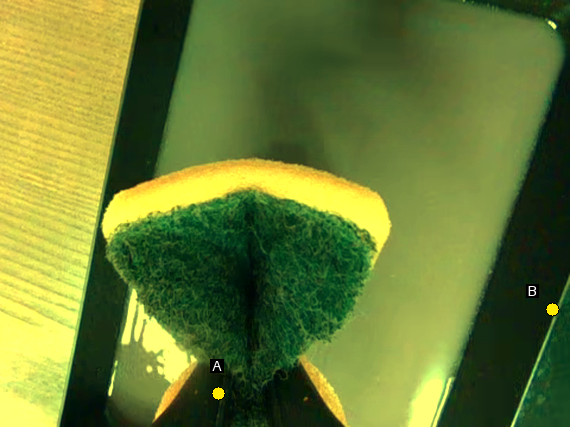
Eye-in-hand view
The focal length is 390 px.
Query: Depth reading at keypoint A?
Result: 6.4 cm
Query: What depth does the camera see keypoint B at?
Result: 16.4 cm
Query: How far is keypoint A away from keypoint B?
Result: 15.5 cm
